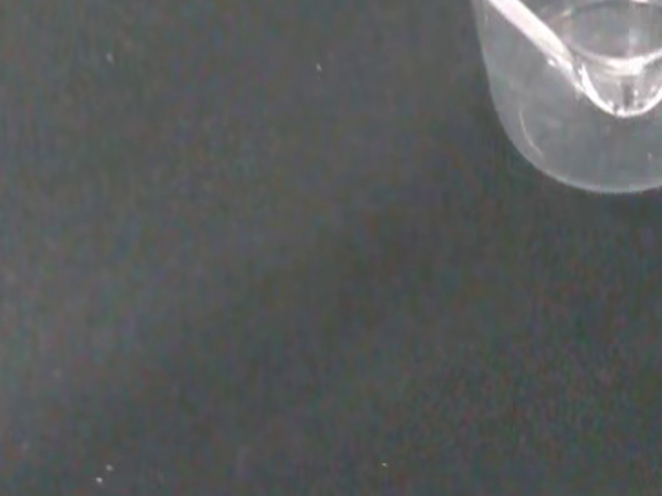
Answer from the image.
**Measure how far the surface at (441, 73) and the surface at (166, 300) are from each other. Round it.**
Around 8 centimeters.

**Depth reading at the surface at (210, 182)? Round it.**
I'd say 25 centimeters.

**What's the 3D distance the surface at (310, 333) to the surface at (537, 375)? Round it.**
That's roughly 5 centimeters.

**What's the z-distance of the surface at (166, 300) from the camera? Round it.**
25 centimeters from the camera.

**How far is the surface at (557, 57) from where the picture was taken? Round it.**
It's about 16 centimeters away.

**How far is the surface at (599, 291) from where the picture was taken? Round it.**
About 23 centimeters.

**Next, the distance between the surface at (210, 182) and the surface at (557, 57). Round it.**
approx 11 centimeters

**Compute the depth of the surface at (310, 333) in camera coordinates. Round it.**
24 centimeters.

